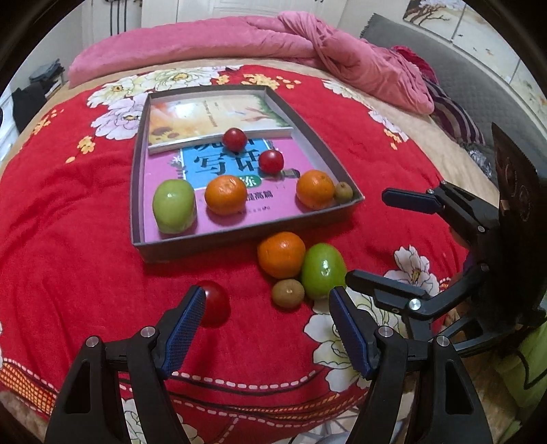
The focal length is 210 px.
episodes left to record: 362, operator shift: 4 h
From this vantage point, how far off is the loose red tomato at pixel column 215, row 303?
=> 14.6 cm
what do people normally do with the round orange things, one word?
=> Eat
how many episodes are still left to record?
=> There are 362 episodes left to record.
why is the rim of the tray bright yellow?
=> It's not yellow, it's grey.
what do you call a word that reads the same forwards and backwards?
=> It's called a palindrome.
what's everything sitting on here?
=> It's all on a red cloth with a floral pattern.
